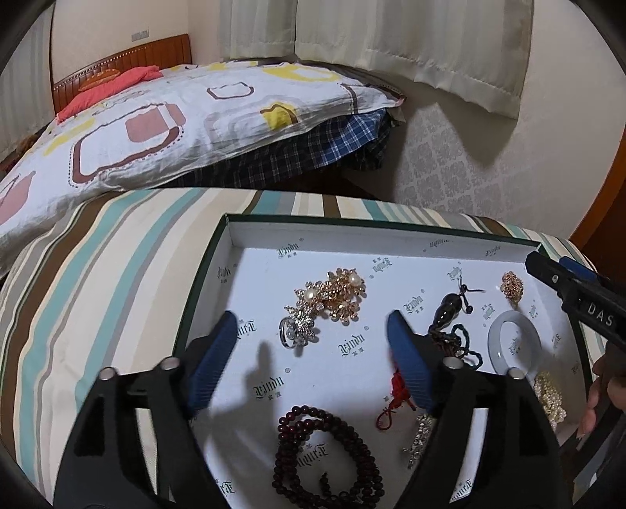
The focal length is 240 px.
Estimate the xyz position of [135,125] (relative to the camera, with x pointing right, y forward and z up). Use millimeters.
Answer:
(-363, 340, 261)

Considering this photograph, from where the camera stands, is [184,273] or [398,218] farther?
[398,218]

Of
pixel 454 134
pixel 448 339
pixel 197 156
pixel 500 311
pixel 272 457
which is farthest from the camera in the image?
pixel 454 134

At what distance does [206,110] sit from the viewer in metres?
0.409

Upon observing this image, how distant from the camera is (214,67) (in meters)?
0.872

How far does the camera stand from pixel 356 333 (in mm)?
150

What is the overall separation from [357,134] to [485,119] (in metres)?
0.397

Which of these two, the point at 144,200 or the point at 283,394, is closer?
the point at 283,394

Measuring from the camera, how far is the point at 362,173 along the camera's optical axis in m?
0.970

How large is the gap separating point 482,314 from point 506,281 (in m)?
0.059

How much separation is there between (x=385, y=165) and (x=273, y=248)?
80.8cm

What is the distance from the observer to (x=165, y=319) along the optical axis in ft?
0.471

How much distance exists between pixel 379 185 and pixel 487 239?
808 mm

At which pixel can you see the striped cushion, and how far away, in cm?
(117, 255), 17.5 cm

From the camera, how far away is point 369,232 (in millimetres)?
180

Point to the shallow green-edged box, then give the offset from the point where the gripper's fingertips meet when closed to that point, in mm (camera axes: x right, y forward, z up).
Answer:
(391, 225), offset (61, 47, 56)

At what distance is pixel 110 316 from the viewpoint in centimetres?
13.5

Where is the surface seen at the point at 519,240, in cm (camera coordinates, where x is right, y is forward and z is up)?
(21.4, 18.1, 1.3)

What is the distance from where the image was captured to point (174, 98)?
41.9 cm
